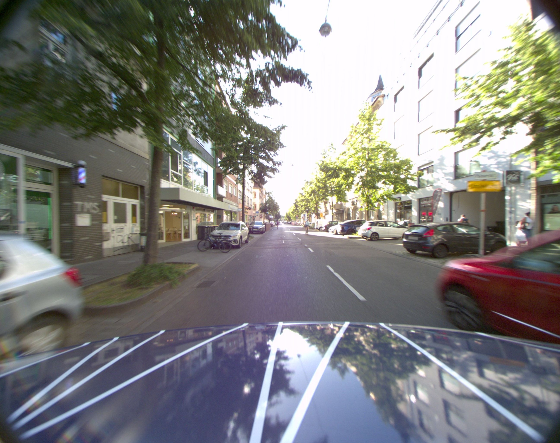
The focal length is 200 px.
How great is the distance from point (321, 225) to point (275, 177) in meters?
14.0

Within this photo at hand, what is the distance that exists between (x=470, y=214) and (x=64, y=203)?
2304 cm

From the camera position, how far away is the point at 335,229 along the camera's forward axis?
21.6 metres

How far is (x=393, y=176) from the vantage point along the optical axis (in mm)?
16604

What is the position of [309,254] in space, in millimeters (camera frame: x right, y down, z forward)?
(1378, 1511, 9589)

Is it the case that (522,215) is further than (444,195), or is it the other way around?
(444,195)

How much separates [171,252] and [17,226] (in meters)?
5.40

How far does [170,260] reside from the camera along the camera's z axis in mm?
8154

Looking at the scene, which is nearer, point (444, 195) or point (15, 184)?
point (15, 184)

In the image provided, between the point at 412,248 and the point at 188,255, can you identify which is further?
the point at 188,255

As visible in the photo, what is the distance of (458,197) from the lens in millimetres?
15074

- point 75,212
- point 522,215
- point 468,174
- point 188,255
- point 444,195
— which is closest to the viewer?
point 75,212

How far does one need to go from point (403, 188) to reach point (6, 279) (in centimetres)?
1904

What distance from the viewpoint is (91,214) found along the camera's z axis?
6809mm

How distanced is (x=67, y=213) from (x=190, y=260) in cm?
403

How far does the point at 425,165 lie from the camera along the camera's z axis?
1717 centimetres

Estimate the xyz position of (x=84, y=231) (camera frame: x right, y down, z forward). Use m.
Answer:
(-6.55, 0.27, 6.54)

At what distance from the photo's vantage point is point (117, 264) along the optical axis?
7.11 m

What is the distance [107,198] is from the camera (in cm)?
775

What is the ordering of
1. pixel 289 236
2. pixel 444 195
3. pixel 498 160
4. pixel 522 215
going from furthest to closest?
pixel 289 236 → pixel 444 195 → pixel 498 160 → pixel 522 215

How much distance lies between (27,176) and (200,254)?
19.5ft

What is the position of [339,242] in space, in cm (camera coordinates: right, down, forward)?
(448, 142, 1505)

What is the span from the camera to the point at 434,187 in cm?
1614
